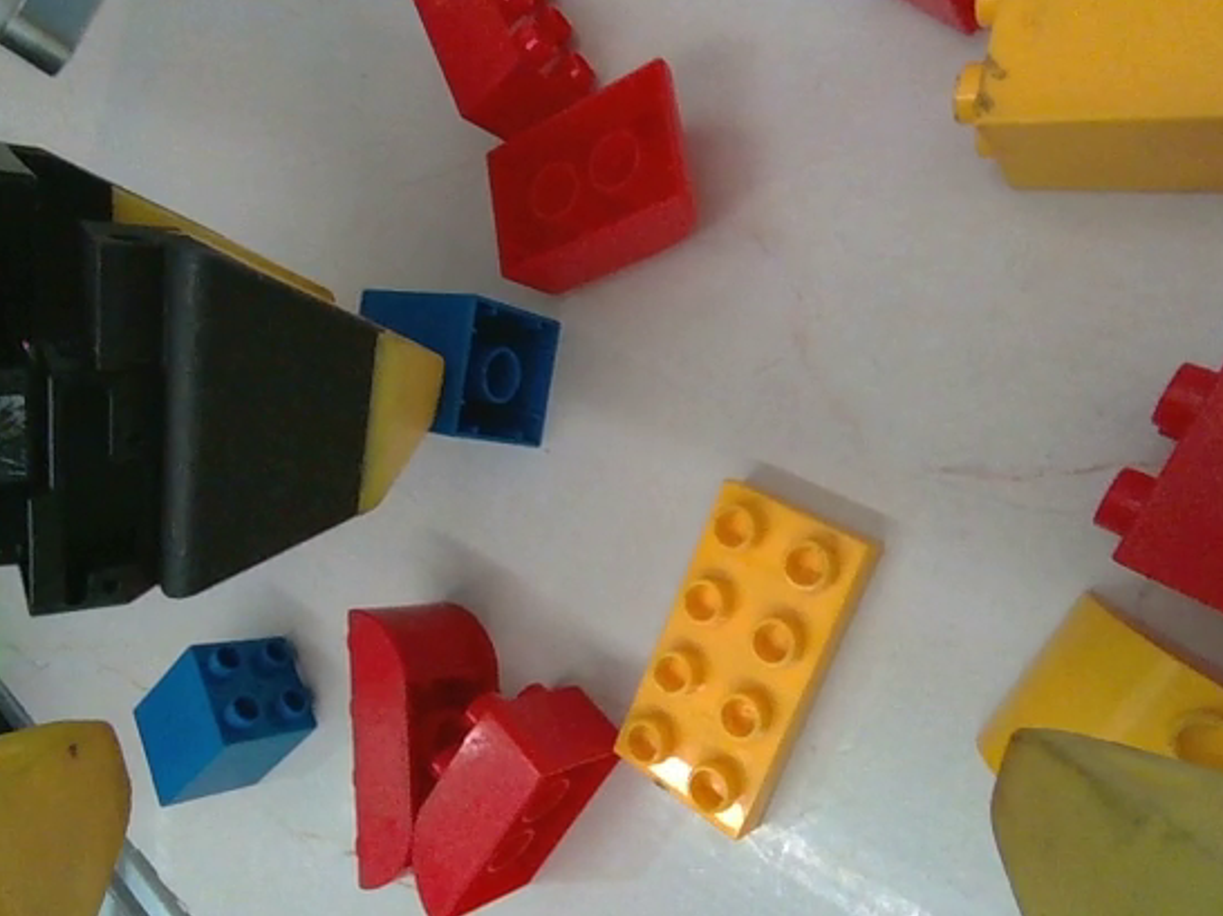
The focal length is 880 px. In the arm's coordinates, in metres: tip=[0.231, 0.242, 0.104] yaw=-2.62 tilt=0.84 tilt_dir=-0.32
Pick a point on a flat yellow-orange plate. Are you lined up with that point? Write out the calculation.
Flat yellow-orange plate: pixel (753, 652)
Spot straight below the gripper: (850, 679)
Offset right in the image ~ -0.014 m
Offset up in the image ~ 0.006 m
Image right, in the arm's axes = (cos(yaw), sin(yaw)) = (cos(-2.62), sin(-2.62)) = (-0.867, -0.498)
Image up, in the arm's axes = (-sin(yaw), cos(yaw)) = (0.498, -0.867)
Move = offset right * image right + offset up * image up = -0.014 * (-0.867, -0.498) + 0.006 * (0.498, -0.867) = (0.015, 0.002) m
Goal = tip + move = (0.231, 0.242) + (0.015, 0.002) = (0.246, 0.244) m
Length of the move = sqrt(0.015**2 + 0.002**2) = 0.015 m
Lined up (within 0.02 m)? 0.015 < 0.02, so yes
